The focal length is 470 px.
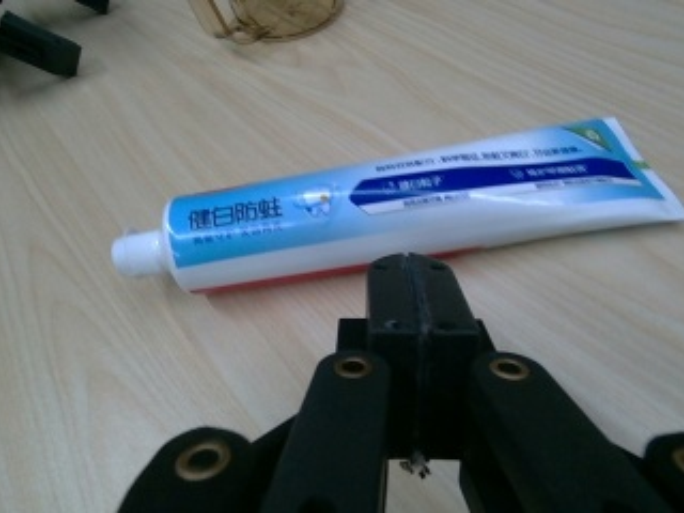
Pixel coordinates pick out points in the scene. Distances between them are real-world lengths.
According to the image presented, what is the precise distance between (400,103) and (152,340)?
0.16 metres

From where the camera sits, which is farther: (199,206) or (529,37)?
(529,37)

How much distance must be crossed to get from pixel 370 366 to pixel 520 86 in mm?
207

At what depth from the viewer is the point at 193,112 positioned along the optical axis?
26.4cm

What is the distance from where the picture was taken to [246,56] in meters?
0.29

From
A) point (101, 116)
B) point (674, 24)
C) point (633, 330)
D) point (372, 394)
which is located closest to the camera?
point (372, 394)

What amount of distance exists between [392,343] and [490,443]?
22mm

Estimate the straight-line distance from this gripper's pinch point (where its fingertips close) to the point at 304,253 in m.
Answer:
0.06

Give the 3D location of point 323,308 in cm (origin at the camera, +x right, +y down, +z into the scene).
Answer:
(-0.7, 2.0, 17.5)

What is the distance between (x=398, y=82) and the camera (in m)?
0.25

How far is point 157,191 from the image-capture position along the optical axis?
0.23 meters

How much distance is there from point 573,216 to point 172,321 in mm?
156

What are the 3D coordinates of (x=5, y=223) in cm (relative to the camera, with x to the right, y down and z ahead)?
(-16.8, -1.7, 23.7)

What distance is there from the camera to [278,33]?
0.942 ft

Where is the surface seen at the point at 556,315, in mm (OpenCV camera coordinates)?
(74, 20, 157)

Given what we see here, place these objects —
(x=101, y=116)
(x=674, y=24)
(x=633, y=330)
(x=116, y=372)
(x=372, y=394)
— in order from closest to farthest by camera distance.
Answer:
1. (x=372, y=394)
2. (x=633, y=330)
3. (x=116, y=372)
4. (x=674, y=24)
5. (x=101, y=116)

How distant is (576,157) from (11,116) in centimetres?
32.4

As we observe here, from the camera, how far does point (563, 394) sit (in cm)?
6.3

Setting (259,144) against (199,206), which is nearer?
(199,206)

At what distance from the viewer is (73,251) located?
21.6 centimetres

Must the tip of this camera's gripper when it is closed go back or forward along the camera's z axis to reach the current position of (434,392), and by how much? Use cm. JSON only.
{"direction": "back", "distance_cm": 3.6}

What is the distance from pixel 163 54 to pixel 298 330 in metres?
0.23

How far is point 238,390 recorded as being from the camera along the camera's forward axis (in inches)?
6.38

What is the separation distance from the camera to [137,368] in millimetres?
174

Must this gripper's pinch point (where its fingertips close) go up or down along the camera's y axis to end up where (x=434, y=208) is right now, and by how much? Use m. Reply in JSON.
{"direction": "up", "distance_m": 0.023}

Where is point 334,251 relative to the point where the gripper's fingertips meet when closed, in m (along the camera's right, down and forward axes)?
(-0.015, -0.008, 0.053)
